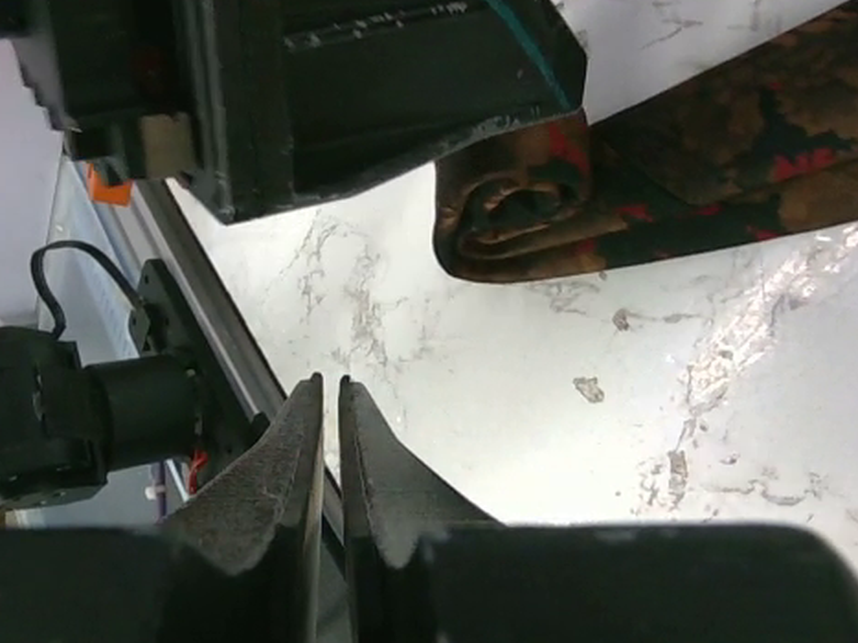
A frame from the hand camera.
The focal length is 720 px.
For alignment with the dark brown red-patterned fabric necktie @ (803, 135), the direction of travel is right.
Along the gripper's pointing direction, the dark brown red-patterned fabric necktie @ (803, 135) lies ahead of the fingertips by 4.5 centimeters.
